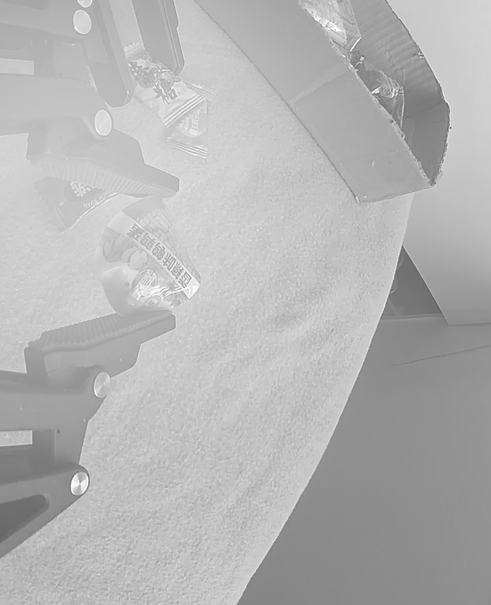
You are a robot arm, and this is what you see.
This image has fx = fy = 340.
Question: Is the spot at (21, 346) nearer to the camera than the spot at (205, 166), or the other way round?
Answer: The nearer one is the spot at (21, 346).

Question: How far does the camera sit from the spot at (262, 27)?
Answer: The spot at (262, 27) sits about 15.8 centimeters away.

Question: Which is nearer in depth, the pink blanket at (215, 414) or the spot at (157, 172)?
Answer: The nearer one is the spot at (157, 172).

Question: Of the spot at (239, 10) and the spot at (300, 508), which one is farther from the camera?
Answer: the spot at (300, 508)

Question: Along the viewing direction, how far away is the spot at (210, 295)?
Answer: Roughly 17.0 centimeters from the viewpoint.

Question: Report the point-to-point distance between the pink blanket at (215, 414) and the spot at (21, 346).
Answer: It's about 9.8 centimeters.

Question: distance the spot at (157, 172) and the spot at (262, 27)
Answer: roughly 14.2 centimeters

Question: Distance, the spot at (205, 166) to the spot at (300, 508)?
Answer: ~62.8 centimeters

